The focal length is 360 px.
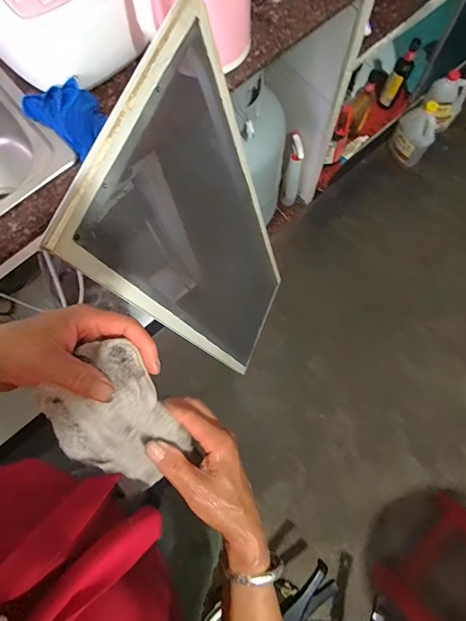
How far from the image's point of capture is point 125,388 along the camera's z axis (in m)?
0.286

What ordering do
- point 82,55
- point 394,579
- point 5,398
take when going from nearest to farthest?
point 82,55 < point 5,398 < point 394,579

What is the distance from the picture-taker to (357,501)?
1.156 metres

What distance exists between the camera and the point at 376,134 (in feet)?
4.257

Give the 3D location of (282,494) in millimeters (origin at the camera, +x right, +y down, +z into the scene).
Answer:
(156, 585, 1143)

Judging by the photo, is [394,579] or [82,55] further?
[394,579]

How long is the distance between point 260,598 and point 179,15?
610 millimetres

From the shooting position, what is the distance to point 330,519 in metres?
1.147

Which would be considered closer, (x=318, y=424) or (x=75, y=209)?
(x=75, y=209)

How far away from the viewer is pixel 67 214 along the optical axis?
0.368 meters

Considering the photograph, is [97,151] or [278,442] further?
[278,442]

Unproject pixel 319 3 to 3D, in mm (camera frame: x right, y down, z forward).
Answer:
(152, -542, 626)

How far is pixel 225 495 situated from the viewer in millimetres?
303

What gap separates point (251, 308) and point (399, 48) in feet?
3.780

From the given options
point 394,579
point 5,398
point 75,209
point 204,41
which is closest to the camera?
point 75,209

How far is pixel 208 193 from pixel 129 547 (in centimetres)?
69.2

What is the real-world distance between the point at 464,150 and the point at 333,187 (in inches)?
24.29

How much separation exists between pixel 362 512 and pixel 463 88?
4.916 ft

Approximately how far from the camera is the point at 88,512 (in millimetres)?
275

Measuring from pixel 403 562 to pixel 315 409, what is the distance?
647mm

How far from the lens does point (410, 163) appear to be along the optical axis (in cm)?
137.6

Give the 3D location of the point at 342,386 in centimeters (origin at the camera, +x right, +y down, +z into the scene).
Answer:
(38.2, 26.3, 124.9)

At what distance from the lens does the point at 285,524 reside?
1.120 meters
